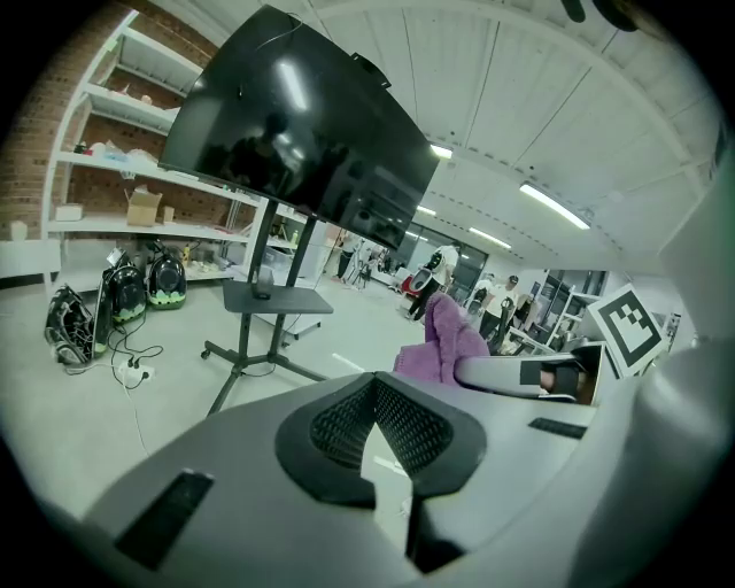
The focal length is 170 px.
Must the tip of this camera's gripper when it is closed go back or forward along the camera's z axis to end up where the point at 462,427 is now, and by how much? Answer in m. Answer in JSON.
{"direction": "back", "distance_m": 0.058}

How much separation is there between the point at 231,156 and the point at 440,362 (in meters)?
0.789

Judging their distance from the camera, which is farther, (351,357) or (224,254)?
(224,254)

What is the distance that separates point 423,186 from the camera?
3.373 feet

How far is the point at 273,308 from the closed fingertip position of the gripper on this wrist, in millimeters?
653

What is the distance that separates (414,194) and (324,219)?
0.622m

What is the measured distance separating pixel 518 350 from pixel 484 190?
2966 millimetres

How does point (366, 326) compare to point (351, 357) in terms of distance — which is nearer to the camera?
point (351, 357)

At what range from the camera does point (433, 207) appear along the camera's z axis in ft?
15.748

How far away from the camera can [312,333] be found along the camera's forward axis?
1.670m

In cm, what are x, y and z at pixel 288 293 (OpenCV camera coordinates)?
(-40.8, 2.2, 80.7)

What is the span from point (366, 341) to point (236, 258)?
225.5cm

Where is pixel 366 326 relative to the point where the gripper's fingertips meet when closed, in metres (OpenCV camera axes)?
(-0.071, 0.466, 2.235)

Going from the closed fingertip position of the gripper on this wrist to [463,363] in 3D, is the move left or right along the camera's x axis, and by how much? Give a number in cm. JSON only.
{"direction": "right", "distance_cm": 7.7}

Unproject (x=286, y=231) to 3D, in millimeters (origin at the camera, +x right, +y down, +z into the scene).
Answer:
(-1509, -1025, 2820)

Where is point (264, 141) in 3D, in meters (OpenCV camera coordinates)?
(-0.378, -0.522, 0.444)

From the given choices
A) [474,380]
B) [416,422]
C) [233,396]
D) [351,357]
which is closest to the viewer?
[416,422]

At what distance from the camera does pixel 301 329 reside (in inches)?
58.91

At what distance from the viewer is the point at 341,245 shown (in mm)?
4416

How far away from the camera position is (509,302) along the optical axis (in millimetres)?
2063

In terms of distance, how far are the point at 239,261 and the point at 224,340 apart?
68.46 inches

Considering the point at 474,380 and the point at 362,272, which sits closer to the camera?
the point at 474,380

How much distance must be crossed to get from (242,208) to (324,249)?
1858mm

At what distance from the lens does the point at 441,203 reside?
14.213 ft

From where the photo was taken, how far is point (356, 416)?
0.277 feet

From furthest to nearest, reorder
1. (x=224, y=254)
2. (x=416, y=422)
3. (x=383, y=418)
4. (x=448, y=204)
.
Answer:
1. (x=448, y=204)
2. (x=224, y=254)
3. (x=383, y=418)
4. (x=416, y=422)

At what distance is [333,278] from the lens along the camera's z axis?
14.373ft
